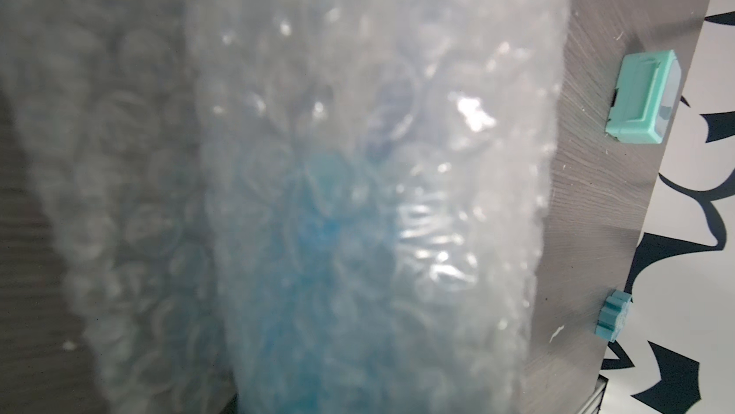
1. left or right of the jaws: the bubble wrap at (86, 26)
Left.
2. wrist view, how much up or down to line the jaws with the bubble wrap at (86, 26) (mm)?
Up by 94 mm.
